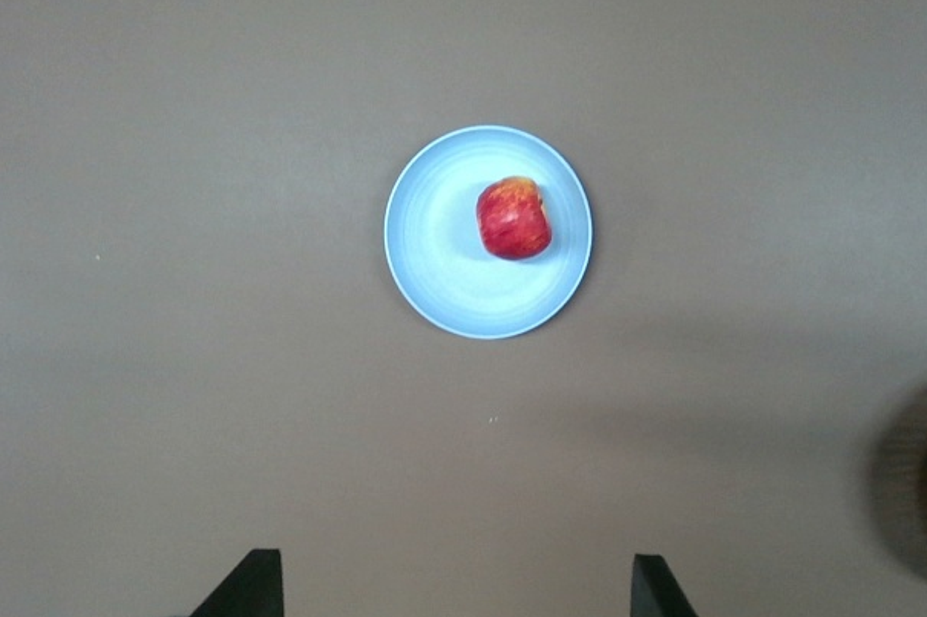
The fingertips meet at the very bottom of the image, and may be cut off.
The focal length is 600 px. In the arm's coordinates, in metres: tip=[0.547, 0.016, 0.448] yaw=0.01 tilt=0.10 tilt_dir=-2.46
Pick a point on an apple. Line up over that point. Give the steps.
Apple: pixel (515, 218)
Going straight down, the gripper lands at: (521, 357)
Error right in the picture ≈ 0.000 m
Error up in the picture ≈ 0.133 m
Picture right, in the arm's axes = (cos(yaw), sin(yaw)) = (cos(0.01), sin(0.01)) = (1.000, 0.010)
Picture up, in the arm's axes = (-sin(yaw), cos(yaw)) = (-0.010, 1.000)
Move = error right × picture right + error up × picture up = 0.000 × (1.000, 0.010) + 0.133 × (-0.010, 1.000) = (-0.001, 0.133) m
Goal = tip + move = (0.547, 0.016) + (-0.001, 0.133) = (0.546, 0.149) m
Length of the move = √((-0.001)² + 0.133²) = 0.133 m
Lined up before moving (within 0.02 m)? 0.133 ≥ 0.02, so no
